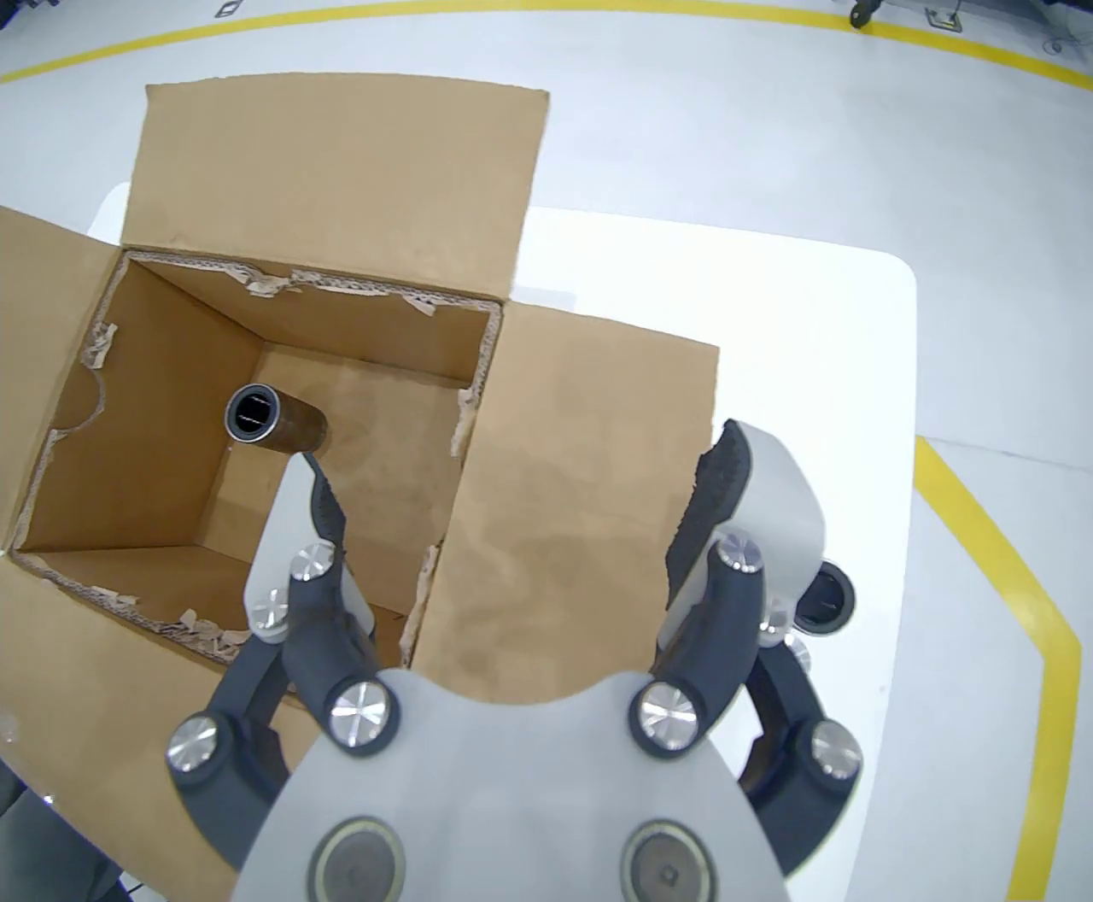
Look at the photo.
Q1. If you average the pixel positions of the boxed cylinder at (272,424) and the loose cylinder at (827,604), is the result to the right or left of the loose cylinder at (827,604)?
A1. left

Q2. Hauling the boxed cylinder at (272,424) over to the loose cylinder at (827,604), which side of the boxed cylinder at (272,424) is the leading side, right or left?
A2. right

